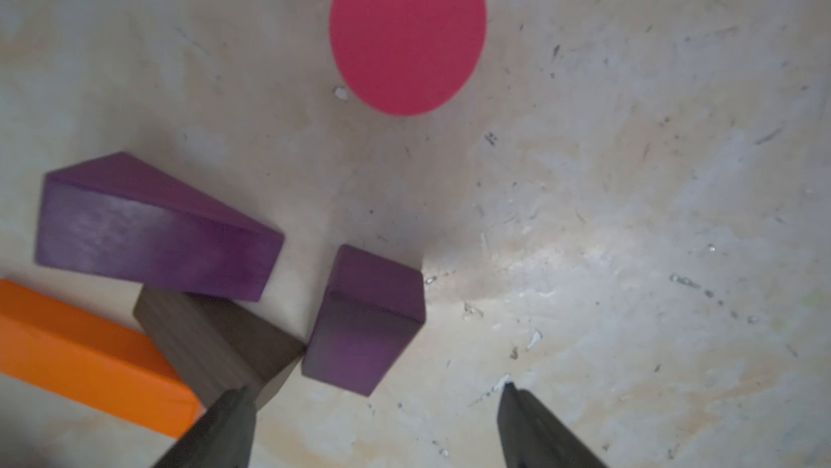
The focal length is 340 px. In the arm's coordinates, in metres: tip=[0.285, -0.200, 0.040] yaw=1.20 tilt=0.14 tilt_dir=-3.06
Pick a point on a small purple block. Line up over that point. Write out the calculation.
Small purple block: pixel (365, 319)
Where the gripper would land: (369, 364)
Error right in the picture ≈ 0.000 m
Error up in the picture ≈ 0.019 m
Picture right, in the arm's axes = (cos(yaw), sin(yaw)) = (cos(1.20), sin(1.20)) = (0.362, 0.932)
Picture up, in the arm's axes = (-sin(yaw), cos(yaw)) = (-0.932, 0.362)
Move = error right × picture right + error up × picture up = 0.000 × (0.362, 0.932) + 0.019 × (-0.932, 0.362) = (-0.018, 0.007) m
New position = tip + move = (0.285, -0.200) + (-0.018, 0.007) = (0.267, -0.193) m
Length of the move = √((-0.018)² + 0.007²) = 0.019 m
Already lined up (within 0.02 m)? 0.019 < 0.02, so yes
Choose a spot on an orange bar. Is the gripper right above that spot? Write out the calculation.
Orange bar: pixel (75, 359)
Where the gripper would land: (369, 364)
Error right in the picture ≈ -0.109 m
Error up in the picture ≈ -0.010 m
Picture right, in the arm's axes = (cos(yaw), sin(yaw)) = (cos(1.20), sin(1.20)) = (0.362, 0.932)
Picture up, in the arm's axes = (-sin(yaw), cos(yaw)) = (-0.932, 0.362)
Move = error right × picture right + error up × picture up = -0.109 × (0.362, 0.932) + (-0.010) × (-0.932, 0.362) = (-0.030, -0.105) m
New position = tip + move = (0.285, -0.200) + (-0.030, -0.105) = (0.255, -0.305) m
Length of the move = √((-0.030)² + (-0.105)²) = 0.109 m
Lined up (within 0.02 m)? 0.109 ≥ 0.02, so no
